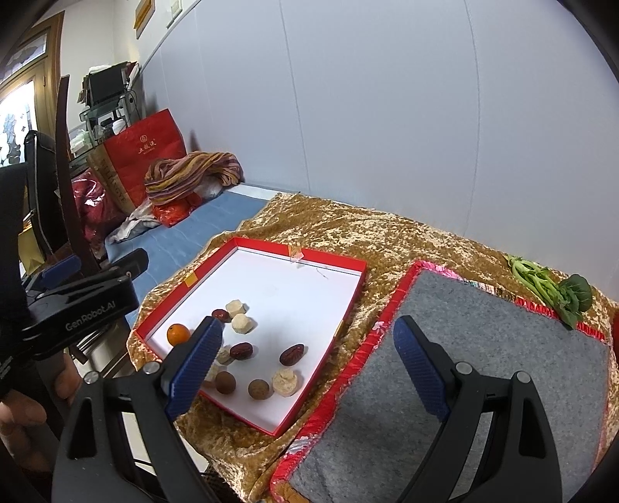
Report the depth value at the surface at 246,334. (Unit: centimeters) Tell me briefly.
About 28.7 cm from the camera.
Is the separation between the surface at 465,329 and the camera under 17 cm? Yes or no?
no
What's the camera depth reading for the surface at 417,250 (centimeters)? Tell me briefly.
Somewhere near 37.0 cm.
If I'm looking through this camera, how far away is the surface at 285,194 (centimeters)? Tell me briefly.
About 59.5 cm.
distance from camera to the surface at 158,207 (centimeters)? Answer in a sentence.
It's 60.7 cm away.
What's the depth to the surface at 151,85 (centimeters)? Answer in a sentence.
It's roughly 80.8 cm from the lens.
